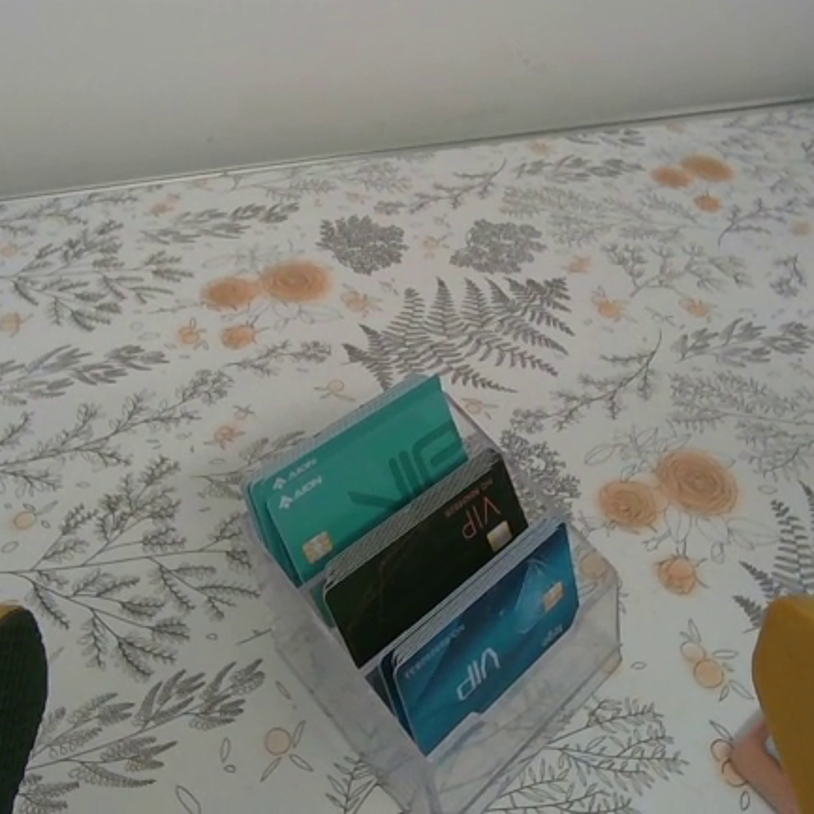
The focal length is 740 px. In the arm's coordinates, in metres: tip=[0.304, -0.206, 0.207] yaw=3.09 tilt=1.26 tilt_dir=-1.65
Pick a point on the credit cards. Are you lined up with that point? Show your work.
Credit cards: at (408, 553)
Spot straight below the gripper: below the picture
Error right in the picture ≈ 0.016 m
Error up in the picture ≈ 0.102 m
Picture right, in the arm's axes = (cos(yaw), sin(yaw)) = (cos(3.09), sin(3.09)) = (-0.999, 0.052)
Picture up, in the arm's axes = (-sin(yaw), cos(yaw)) = (-0.052, -0.999)
Move = error right × picture right + error up × picture up = 0.016 × (-0.999, 0.052) + 0.102 × (-0.052, -0.999) = (-0.021, -0.101) m
Goal = tip + move = (0.304, -0.206) + (-0.021, -0.101) = (0.283, -0.307) m
Length of the move = √((-0.021)² + (-0.101)²) = 0.103 m
Lined up (within 0.02 m)? 0.103 ≥ 0.02, so no
